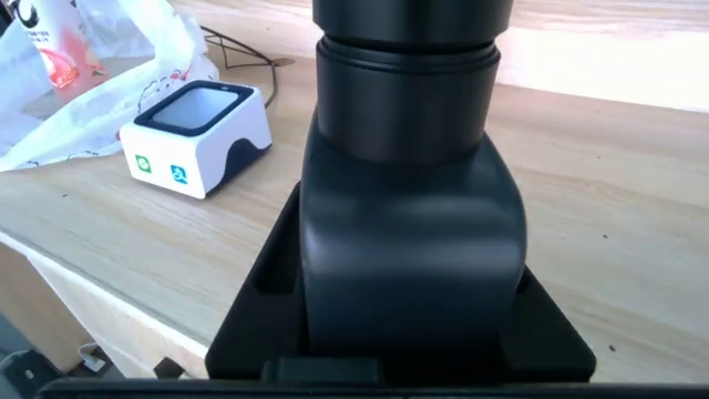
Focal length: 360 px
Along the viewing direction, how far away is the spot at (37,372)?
around 1.180 m

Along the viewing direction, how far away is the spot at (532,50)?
around 0.480 m

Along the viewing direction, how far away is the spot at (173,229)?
around 0.311 m

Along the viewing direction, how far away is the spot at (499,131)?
around 0.418 m

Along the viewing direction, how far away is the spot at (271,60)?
around 0.662 m

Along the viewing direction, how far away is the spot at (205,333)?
around 0.235 m

